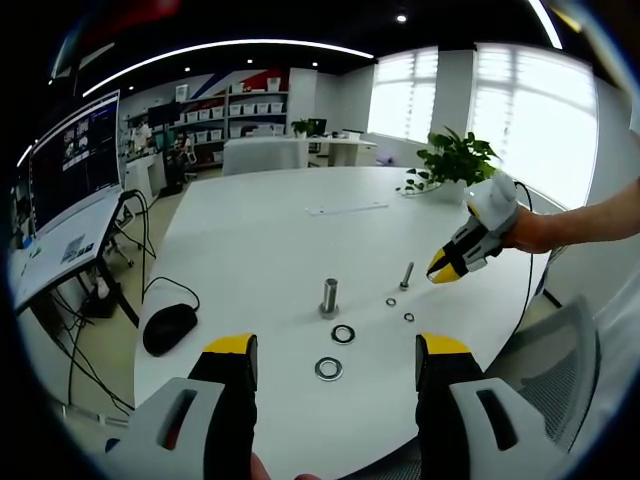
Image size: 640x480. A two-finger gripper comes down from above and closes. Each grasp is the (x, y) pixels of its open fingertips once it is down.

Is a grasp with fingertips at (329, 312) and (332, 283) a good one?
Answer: Yes

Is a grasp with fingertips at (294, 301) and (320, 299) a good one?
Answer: No

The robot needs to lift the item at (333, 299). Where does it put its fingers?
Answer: [[310, 294], [349, 301]]

